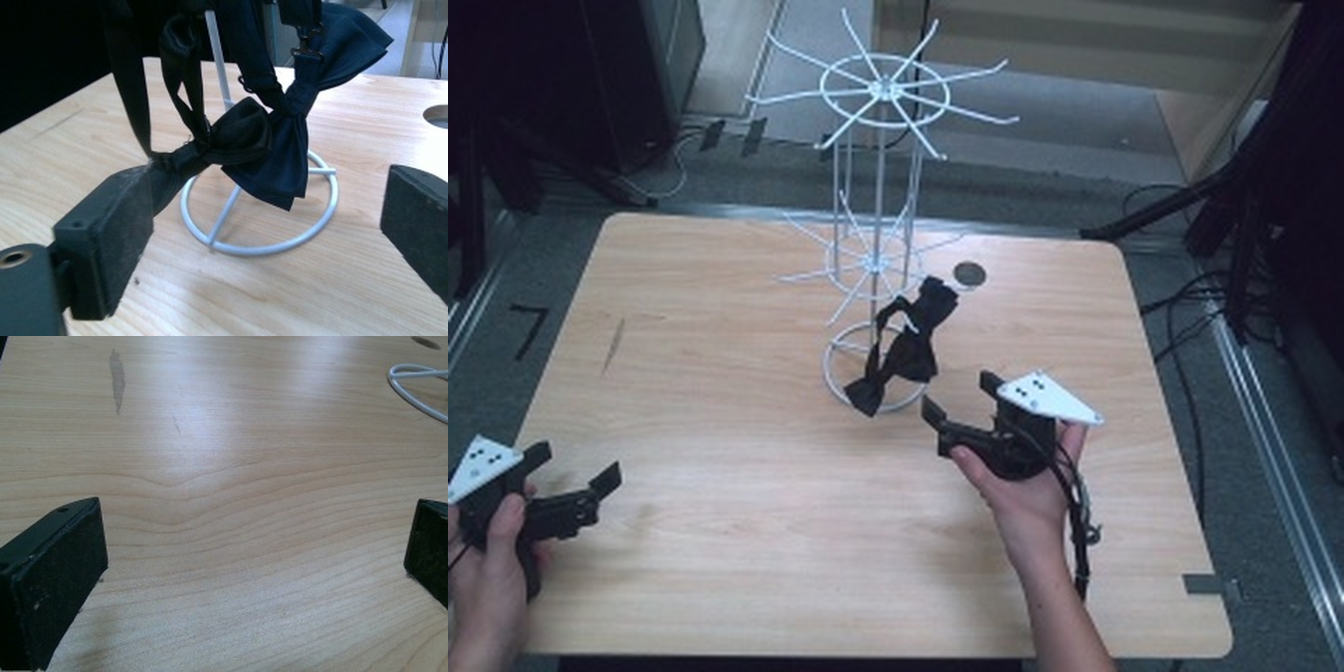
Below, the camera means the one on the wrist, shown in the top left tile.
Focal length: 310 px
Find the real distance, not the image one, between the spot at (106, 269) and the spot at (28, 229). Roughly 27.2cm.
Which one's further back, the spot at (383, 34) or the spot at (170, 102)? The spot at (170, 102).
depth from camera for the spot at (106, 269) Roughly 7.0cm.
Estimate the distance from the camera to the spot at (20, 132). Roughly 45.9cm.
From the camera, how far is the spot at (442, 164)? Roughly 25.0cm.
Say the depth of the spot at (5, 87). Roughly 89.5cm.
Need depth of the spot at (28, 229) from the camera. Roughly 29.1cm.
